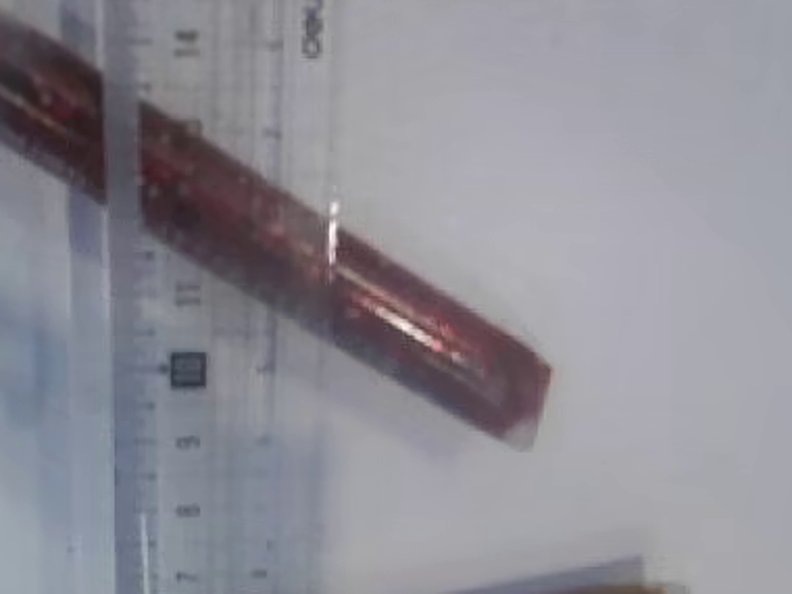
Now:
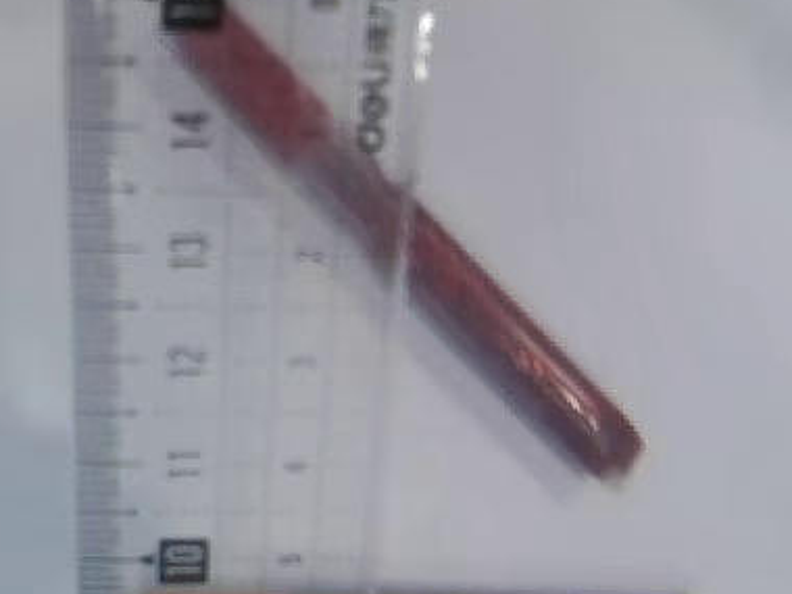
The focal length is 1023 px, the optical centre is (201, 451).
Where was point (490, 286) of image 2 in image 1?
[265, 206]
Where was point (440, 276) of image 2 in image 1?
[180, 209]
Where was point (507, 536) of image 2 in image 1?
[380, 534]
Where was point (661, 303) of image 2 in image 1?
[558, 145]
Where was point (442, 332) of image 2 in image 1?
[221, 274]
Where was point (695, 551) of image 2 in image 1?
[654, 491]
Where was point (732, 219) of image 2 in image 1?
out of view
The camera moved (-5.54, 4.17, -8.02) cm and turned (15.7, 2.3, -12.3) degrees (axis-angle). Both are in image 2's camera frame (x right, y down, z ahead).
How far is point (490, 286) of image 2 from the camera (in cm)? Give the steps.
Same point in image 1: (265, 206)
Lens distortion: small
Without the rotation = (265, 206) rotated by (-15.7, -2.3, 12.3) degrees = (243, 503)
Parallax in x = 243 - 490 = -247 px
Pixels from centre = 243 - 201 = 42 px
Depth = (focal length * move right - pixels from centre * move ahead) / parallax = (1023 * (-5.54) - 42 * (-8.02)) / (-247) = (-5667.42 - (-336.84)) / (-247) = -5330.58 / (-247) = 21.6 cm
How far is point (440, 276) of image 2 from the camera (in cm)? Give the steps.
Same point in image 1: (180, 209)
Lens distortion: small
Without the rotation = (180, 209) rotated by (-15.7, -2.3, 12.3) degrees = (161, 488)
Parallax in x = 161 - 440 = -279 px
Pixels from centre = 161 - 201 = -40 px
Depth = (focal length * move right - pixels from centre * move ahead) / parallax = (1023 * (-5.54) - (-40) * (-8.02)) / (-279) = (-5667.42 - 320.8) / (-279) = -5988.22 / (-279) = 21.5 cm
